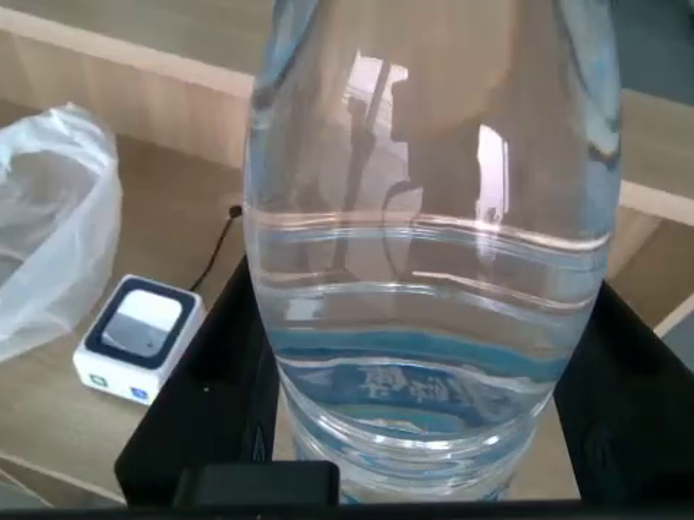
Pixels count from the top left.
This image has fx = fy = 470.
Query: Estimate how far from the lens the surface at x=644, y=161 is.
(A) 67 centimetres
(B) 110 centimetres
(C) 179 centimetres
(D) 41 centimetres
Result: (D)
Query: From the camera's point of view, is the surface at x=122, y=162 or the surface at x=667, y=49 farther away?
(A) the surface at x=122, y=162
(B) the surface at x=667, y=49
Result: (B)
Query: The surface at x=660, y=55 is further than the surface at x=153, y=127 by how much?
(A) 117 centimetres
(B) 218 centimetres
Result: (B)
Query: From where this photo was taken, how far away is the surface at x=61, y=439?
(A) 30 centimetres
(B) 12 centimetres
(C) 19 centimetres
(D) 48 centimetres
Result: (D)
Query: Find the distance between the surface at x=188, y=318 and the camera.
(A) 51 centimetres
(B) 141 centimetres
(C) 85 centimetres
Result: (A)
Query: Between the surface at x=153, y=127 and the surface at x=660, y=55, what's the distance?
(A) 639 centimetres
(B) 335 centimetres
Result: (B)
Query: how far is it the surface at x=188, y=318 to the surface at x=122, y=162
(A) 35 centimetres
(B) 25 centimetres
(C) 17 centimetres
Result: (A)
